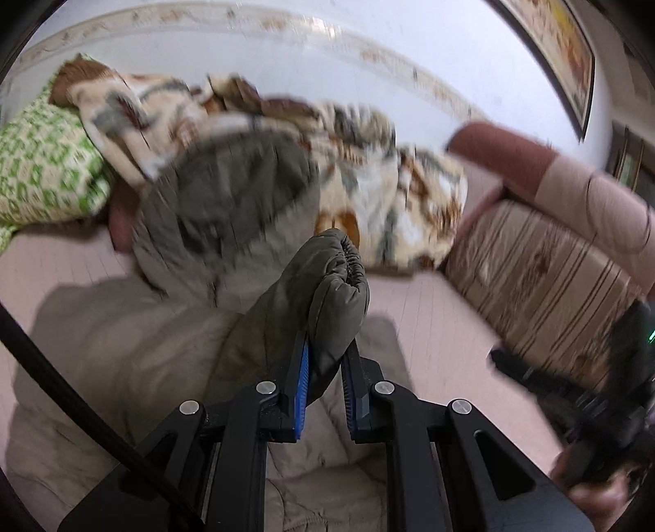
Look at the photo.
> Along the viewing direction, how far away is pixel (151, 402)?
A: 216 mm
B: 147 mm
B: 147 mm
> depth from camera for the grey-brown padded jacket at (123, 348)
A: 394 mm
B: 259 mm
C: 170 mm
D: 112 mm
C: 170 mm
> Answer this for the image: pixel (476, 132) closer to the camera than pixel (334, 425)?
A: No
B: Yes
A: No
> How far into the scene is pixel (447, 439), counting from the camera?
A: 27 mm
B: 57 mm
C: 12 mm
B: 57 mm
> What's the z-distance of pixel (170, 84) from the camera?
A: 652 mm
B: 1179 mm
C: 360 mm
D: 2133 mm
C: 360 mm
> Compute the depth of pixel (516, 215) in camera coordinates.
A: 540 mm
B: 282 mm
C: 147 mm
A: 540 mm
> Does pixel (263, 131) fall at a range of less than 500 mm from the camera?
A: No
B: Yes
B: Yes
